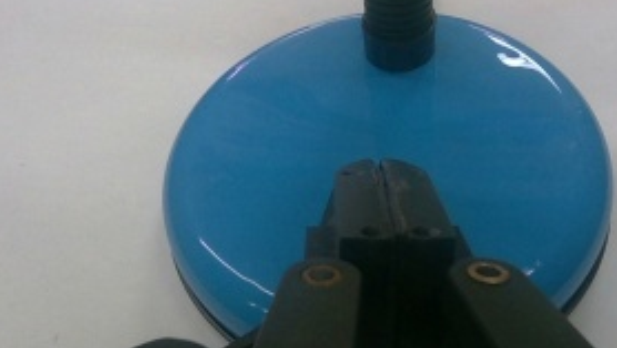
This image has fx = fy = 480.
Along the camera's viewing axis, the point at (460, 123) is 0.15 m out.
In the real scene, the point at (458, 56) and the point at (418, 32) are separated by 0.02 m, point to point.
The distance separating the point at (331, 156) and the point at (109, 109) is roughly 0.12 m.
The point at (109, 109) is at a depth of 0.21 m.
